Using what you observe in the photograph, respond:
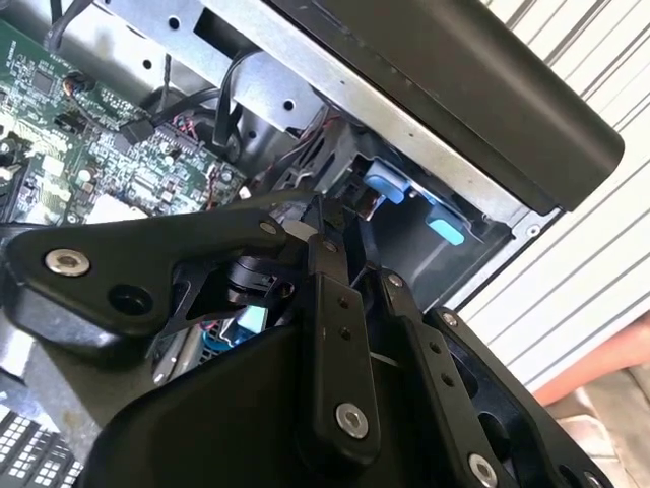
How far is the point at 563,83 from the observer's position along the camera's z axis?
13.1 centimetres

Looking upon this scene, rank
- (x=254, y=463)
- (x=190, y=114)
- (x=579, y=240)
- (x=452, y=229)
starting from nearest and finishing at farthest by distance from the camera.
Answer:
(x=254, y=463)
(x=452, y=229)
(x=190, y=114)
(x=579, y=240)

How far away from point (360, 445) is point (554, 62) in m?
0.31

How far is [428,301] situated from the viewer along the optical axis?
185 mm

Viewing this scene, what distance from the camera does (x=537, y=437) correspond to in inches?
3.29

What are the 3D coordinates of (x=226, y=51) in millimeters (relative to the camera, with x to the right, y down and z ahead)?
(-45, -89, 185)

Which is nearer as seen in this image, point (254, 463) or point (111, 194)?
point (254, 463)

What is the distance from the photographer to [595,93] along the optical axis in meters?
0.29

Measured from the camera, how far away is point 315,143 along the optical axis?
19.9 cm

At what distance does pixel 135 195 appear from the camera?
0.30 m

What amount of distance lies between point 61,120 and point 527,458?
0.32m

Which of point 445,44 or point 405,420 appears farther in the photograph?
point 445,44

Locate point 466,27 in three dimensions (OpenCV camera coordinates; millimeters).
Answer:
(42, -64, 118)

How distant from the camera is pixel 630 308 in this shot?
38.2 cm

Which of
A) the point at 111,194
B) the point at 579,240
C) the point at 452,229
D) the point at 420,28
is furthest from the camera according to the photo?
the point at 579,240

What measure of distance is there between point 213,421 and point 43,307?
0.104ft

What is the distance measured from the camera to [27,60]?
0.841ft

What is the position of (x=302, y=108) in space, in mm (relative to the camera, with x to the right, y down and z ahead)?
(-11, -66, 196)

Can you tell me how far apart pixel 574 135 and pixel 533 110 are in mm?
18

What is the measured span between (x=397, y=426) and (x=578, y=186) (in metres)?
0.11

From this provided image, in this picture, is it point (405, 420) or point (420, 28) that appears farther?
point (420, 28)

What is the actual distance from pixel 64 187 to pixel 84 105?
67mm

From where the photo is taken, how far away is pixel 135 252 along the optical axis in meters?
0.08
